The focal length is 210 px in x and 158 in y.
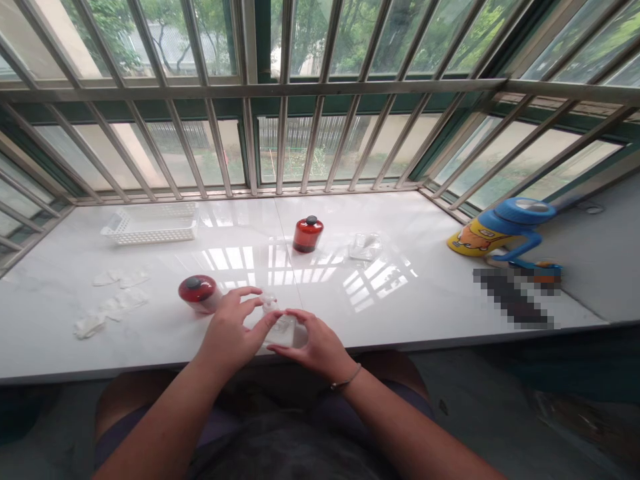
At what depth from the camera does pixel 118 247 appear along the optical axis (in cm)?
49.9

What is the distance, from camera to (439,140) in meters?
0.867

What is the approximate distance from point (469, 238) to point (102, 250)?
3.473ft

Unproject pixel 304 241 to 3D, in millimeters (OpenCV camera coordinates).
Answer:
(-50, 5, 579)

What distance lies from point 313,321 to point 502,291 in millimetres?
586

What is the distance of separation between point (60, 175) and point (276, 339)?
0.980 metres

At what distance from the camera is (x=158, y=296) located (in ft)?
1.373

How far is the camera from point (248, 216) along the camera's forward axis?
0.987 m

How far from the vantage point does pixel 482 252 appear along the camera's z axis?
70.7cm

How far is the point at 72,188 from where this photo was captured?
0.559 meters

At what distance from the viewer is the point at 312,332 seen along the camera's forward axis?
37.2cm

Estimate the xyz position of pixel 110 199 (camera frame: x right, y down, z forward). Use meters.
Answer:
(-0.807, -0.208, 0.616)

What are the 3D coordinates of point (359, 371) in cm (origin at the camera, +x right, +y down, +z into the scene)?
(5.9, 29.2, 37.9)

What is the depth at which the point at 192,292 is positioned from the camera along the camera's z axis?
0.343 m

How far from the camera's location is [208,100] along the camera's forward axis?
46.6 cm
